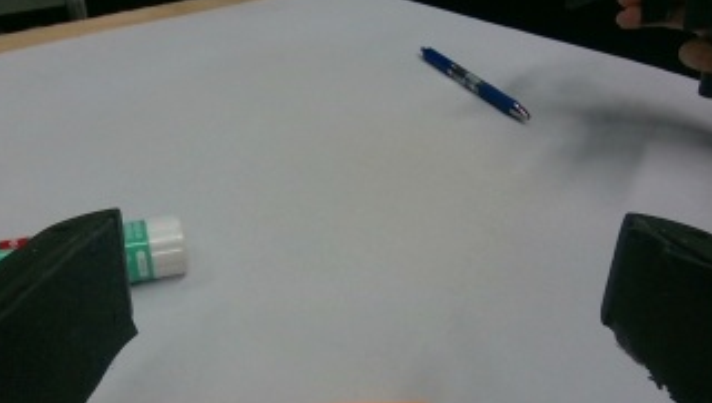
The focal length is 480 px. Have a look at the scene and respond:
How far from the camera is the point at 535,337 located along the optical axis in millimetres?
209

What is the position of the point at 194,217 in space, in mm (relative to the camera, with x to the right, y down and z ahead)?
(-82, 8, 238)

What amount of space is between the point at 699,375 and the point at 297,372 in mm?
133

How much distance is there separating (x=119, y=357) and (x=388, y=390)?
0.10 m

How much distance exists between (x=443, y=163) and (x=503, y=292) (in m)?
0.11

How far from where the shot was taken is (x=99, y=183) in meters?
0.25

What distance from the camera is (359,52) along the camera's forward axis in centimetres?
46.9

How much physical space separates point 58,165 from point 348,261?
171 mm

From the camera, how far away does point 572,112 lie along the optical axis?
0.41m

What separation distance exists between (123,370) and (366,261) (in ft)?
0.37

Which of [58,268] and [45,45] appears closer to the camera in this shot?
[58,268]

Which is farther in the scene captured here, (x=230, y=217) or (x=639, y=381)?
(x=230, y=217)

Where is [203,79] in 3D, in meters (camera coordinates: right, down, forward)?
(-0.120, -0.096, 0.373)

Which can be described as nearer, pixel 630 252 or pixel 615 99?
pixel 630 252

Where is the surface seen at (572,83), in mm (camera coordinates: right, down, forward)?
(204, -111, 474)

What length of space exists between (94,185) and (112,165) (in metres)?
0.02

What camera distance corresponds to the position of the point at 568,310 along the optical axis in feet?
0.74

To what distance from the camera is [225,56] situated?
416 millimetres

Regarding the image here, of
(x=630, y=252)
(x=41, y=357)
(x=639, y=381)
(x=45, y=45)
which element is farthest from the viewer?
(x=45, y=45)

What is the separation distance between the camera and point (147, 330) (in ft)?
0.59

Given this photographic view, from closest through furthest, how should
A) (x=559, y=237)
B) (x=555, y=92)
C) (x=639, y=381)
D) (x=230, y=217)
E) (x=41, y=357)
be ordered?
(x=41, y=357), (x=639, y=381), (x=230, y=217), (x=559, y=237), (x=555, y=92)

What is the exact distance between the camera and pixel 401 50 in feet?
1.60

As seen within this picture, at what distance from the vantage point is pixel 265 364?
0.18m
